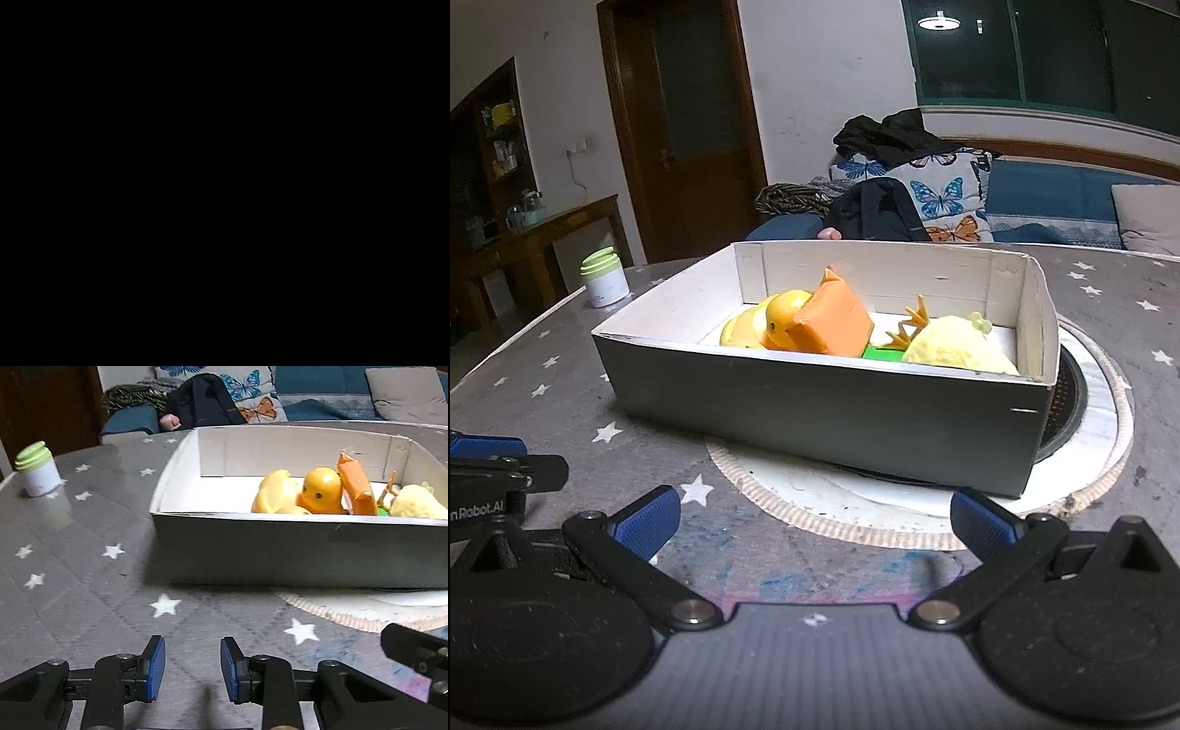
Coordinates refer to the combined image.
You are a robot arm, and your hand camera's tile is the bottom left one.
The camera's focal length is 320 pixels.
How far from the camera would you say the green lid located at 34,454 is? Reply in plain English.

Looks like 16.4 inches.

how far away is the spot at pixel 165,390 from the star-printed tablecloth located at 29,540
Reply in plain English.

Best guess: 51.8 inches.

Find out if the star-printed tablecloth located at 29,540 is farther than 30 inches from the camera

No.

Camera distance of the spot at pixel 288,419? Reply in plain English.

It's roughly 64.9 inches from the lens.

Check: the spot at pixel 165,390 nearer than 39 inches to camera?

No.

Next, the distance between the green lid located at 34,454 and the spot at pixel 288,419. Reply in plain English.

About 59.5 inches, straight-line.

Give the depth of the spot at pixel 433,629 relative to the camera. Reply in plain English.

8.1 inches.

